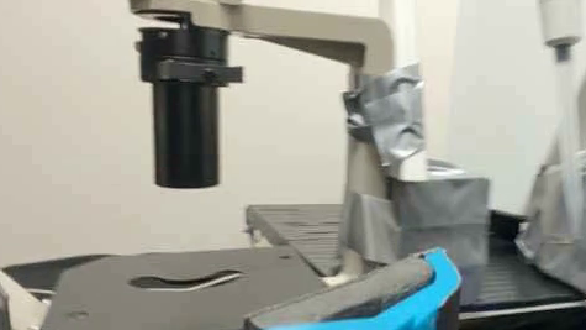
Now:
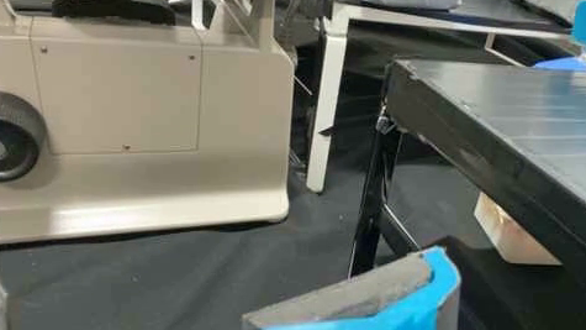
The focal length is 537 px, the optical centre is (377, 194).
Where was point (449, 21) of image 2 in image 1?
[476, 312]
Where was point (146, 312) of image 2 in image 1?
out of view
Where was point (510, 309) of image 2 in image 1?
out of view
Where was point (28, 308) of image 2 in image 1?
out of view
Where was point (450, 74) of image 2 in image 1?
out of view
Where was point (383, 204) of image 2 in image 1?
out of view
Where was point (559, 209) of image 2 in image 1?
out of view
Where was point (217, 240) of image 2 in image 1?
out of view
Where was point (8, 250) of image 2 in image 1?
out of view
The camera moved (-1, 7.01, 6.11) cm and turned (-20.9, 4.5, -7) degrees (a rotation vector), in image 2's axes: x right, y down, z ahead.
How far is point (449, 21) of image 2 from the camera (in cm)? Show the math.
Same point in image 1: (476, 312)
Lens distortion: small
Corrected for the turn = (476, 312) rotated by (20.9, -4.5, 7) degrees = (429, 122)
Shift in y = 122 - 21 = 101 px
Pixels from centre = 122 - 194 = -72 px
Depth = (focal length · move down - pixels from centre · move ahead) / shift = (537 · 7.01 - (-72) · 6.11) / 101 = (3764.37 - (-439.92)) / 101 = 4204.29 / 101 = 41.6 cm
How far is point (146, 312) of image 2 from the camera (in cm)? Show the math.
Same point in image 1: out of view, so can't triangulate
Depth by eye ≈ 31.3 cm
